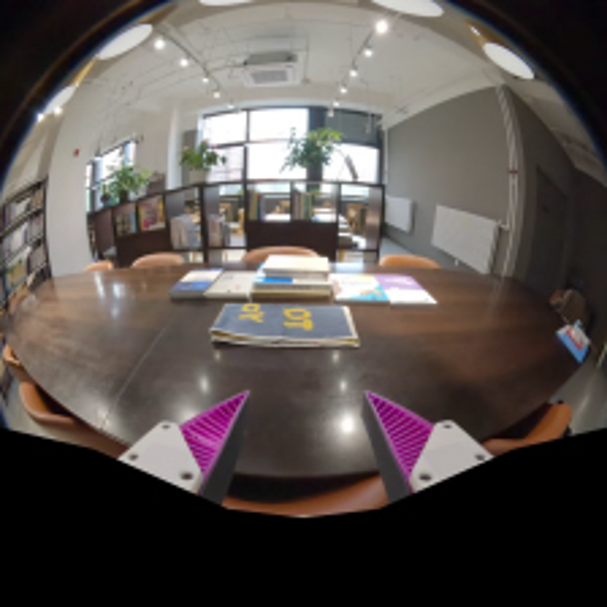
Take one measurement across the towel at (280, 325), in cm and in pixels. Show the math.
True span ~ 36.3 cm
Endpoints: (212, 325), (353, 325)
Span in pixels = 353 - 212 = 141 px
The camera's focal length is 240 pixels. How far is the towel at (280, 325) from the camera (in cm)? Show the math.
Distance = focal length * true span / span in pixels = 240 * 36.3 / 141 = 61.8 cm
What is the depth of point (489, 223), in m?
2.04
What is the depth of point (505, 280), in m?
1.10
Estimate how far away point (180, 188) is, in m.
1.66
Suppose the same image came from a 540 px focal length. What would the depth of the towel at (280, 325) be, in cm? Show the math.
Distance = focal length * true span / span in pixels = 540 * 36.3 / 141 = 139.0 cm
